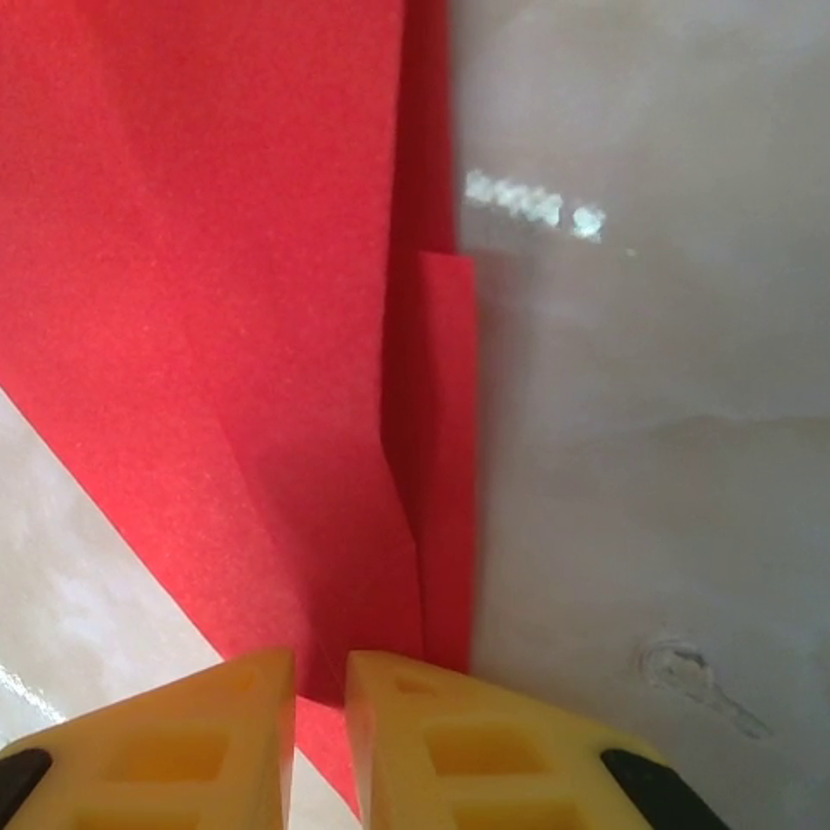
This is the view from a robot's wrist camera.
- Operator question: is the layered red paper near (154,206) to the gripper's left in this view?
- Yes.
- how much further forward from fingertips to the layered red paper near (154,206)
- 2.0 centimeters.
